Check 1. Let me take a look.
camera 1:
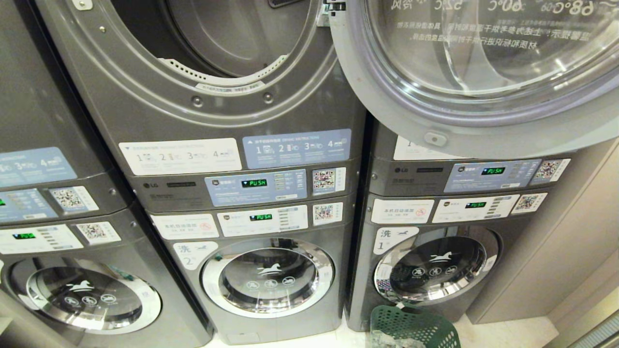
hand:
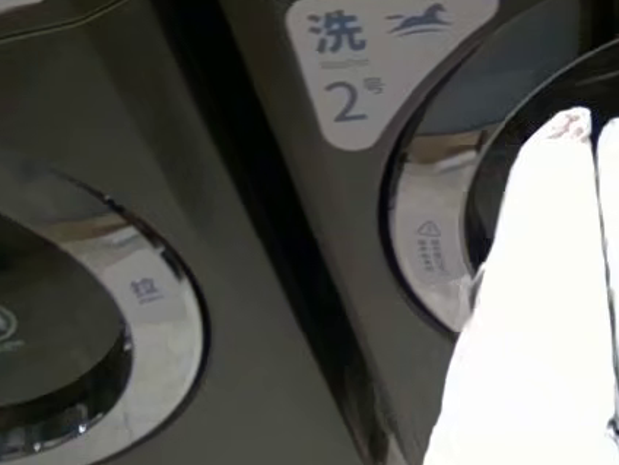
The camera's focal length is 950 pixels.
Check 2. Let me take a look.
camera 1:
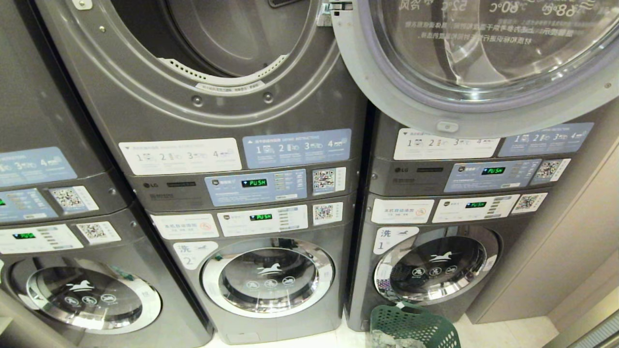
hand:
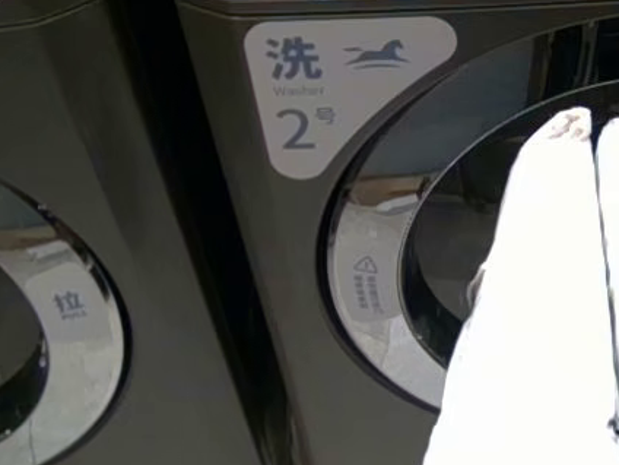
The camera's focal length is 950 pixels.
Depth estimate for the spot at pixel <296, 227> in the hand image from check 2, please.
84.5cm.
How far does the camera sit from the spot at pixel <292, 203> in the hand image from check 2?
82.2cm.
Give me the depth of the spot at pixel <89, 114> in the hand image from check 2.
78.0cm.
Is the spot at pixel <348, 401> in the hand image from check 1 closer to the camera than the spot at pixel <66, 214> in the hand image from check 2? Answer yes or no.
No.
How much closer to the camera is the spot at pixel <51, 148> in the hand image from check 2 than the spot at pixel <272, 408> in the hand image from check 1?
32.5cm.
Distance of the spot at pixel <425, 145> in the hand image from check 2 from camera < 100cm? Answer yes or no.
Yes.
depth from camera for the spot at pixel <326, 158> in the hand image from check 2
78.2cm.
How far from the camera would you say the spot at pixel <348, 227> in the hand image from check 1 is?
87.9cm.
